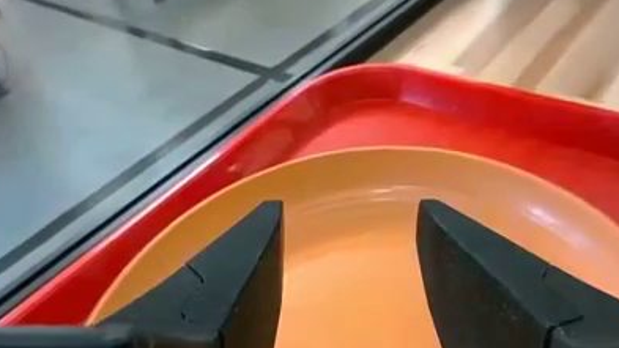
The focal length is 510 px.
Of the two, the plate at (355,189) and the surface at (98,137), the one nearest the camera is the plate at (355,189).
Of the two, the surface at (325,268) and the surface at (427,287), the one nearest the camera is the surface at (427,287).
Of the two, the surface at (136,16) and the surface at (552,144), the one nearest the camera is the surface at (552,144).
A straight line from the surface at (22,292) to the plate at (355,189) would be 19.9 centimetres long.
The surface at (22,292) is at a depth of 29.6 centimetres.
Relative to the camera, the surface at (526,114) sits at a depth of 32.7 centimetres.
